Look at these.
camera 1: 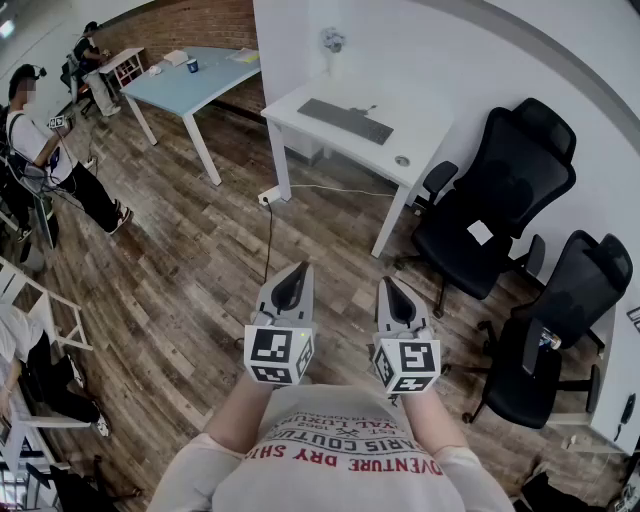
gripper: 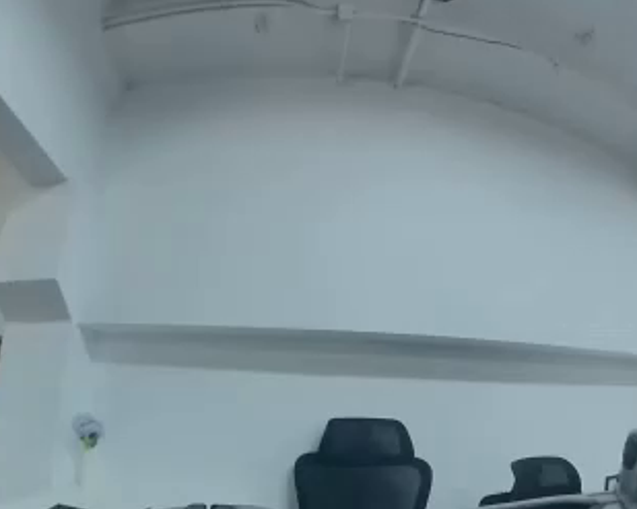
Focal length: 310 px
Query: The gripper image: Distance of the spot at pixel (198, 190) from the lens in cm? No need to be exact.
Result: 141cm
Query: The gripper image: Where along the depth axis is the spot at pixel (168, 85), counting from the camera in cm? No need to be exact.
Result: 181cm
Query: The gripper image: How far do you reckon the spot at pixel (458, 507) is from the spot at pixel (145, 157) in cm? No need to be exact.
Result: 222cm
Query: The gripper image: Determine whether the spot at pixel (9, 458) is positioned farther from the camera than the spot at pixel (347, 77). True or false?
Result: false
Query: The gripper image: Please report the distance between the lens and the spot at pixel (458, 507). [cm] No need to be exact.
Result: 109cm
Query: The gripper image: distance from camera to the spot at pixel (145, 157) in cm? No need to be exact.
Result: 148cm
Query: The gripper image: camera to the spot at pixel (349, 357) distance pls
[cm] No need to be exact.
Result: 132cm
